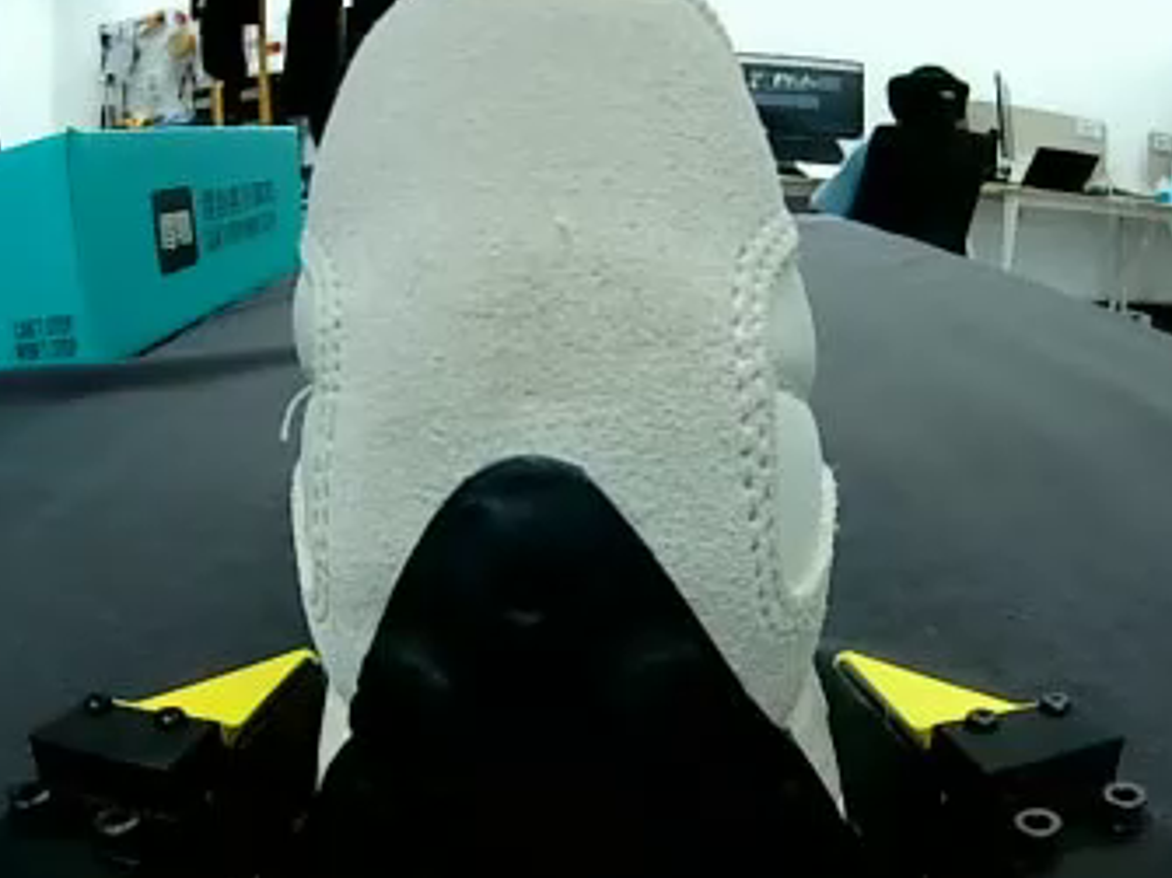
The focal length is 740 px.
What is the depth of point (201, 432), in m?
0.275
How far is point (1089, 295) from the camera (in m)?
3.309
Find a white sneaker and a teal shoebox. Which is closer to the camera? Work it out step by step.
White sneaker: pixel (554, 239), depth ≈ 7.9 cm
Teal shoebox: pixel (78, 246), depth ≈ 33.3 cm
Depths: 7.9 < 33.3
Closer: white sneaker
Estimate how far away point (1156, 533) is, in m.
0.167
